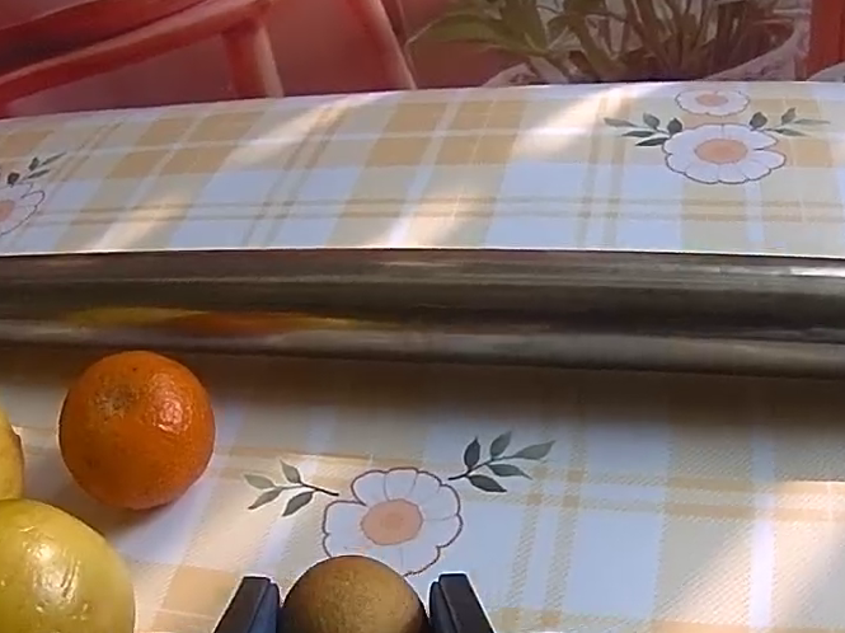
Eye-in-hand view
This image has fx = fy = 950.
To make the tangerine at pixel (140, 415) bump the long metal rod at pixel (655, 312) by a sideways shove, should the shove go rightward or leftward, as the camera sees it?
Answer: rightward
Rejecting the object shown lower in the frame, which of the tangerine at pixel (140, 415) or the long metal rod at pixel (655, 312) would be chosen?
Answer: the long metal rod
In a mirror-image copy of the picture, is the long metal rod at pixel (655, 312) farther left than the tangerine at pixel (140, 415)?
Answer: yes
